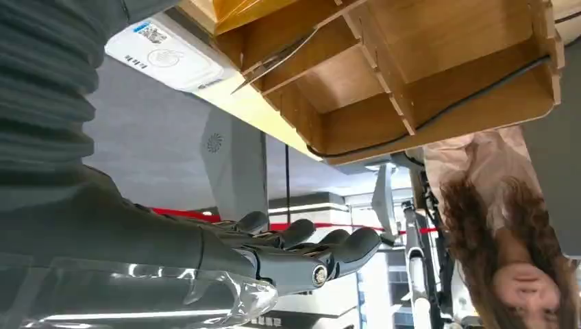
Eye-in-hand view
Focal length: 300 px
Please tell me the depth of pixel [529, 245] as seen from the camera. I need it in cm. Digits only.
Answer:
73.6
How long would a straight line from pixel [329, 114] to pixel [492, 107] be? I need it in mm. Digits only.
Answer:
150
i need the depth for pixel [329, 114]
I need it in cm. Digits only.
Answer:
32.5
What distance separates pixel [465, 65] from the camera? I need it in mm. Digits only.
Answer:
249
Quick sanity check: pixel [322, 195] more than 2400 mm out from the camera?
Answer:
Yes
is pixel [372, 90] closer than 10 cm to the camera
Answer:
No
